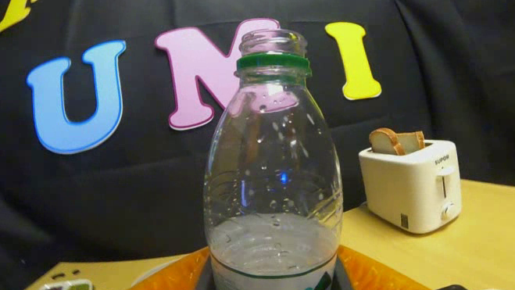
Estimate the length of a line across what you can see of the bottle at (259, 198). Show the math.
Actual size ≈ 5.8 cm
Edge pixels: (205, 198), (342, 198)
Apparent size = 342 − 205 = 137 px
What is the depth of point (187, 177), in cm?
57.4
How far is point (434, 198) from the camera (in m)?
0.350
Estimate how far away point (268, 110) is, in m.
0.098
